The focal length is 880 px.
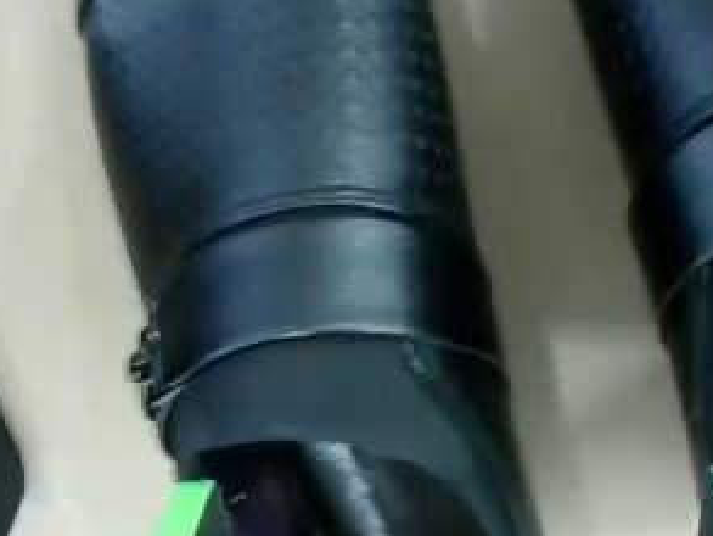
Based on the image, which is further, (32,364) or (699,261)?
(32,364)

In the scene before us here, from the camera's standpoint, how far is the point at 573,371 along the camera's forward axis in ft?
0.80

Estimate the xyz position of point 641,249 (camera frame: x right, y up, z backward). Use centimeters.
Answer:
(5.8, 0.4, -17.3)

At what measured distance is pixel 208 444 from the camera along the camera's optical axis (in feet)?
0.53

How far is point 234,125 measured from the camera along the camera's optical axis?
0.17 m

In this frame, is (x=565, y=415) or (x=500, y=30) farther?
(x=565, y=415)

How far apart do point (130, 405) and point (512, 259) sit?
126 mm

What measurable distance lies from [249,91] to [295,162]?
0.061ft

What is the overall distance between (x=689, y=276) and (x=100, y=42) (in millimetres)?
140

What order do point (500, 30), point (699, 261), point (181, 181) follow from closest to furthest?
point (699, 261), point (181, 181), point (500, 30)

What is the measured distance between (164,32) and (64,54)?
64 mm

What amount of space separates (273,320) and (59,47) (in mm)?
121

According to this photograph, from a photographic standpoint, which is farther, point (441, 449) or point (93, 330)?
point (93, 330)

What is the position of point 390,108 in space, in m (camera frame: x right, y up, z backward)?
(0.007, 0.032, -0.175)

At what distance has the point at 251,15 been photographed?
0.18 metres

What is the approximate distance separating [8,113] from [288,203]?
0.12 m

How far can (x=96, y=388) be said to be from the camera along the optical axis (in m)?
0.27

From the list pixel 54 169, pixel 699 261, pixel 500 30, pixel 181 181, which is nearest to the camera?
pixel 699 261

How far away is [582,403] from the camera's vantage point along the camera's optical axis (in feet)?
0.81

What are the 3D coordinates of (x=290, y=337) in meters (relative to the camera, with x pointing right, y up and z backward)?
(-0.012, -0.013, -0.160)

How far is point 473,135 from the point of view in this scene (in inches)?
8.83

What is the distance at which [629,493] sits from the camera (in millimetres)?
254

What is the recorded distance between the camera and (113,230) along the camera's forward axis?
9.80 inches
